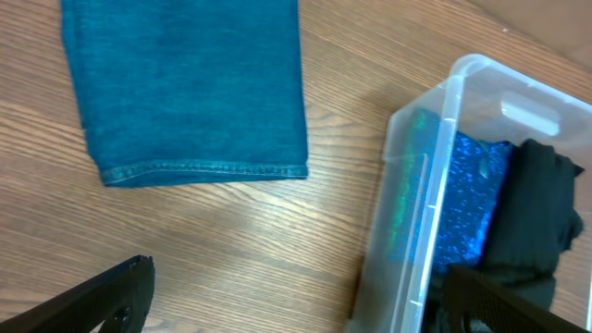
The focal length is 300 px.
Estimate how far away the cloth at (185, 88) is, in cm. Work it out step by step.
Real size ≈ 21.5 cm
Endpoints: (75, 94), (301, 83)
Size in pixels = √((301 − 75)² + (94 − 83)²) = 226 px
Depth = focal length × real size / size in pixels = 300 × 21.5 / 226 = 28.5 cm
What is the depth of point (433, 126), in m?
0.28
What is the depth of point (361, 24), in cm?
40.7
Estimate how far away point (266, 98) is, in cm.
30.6
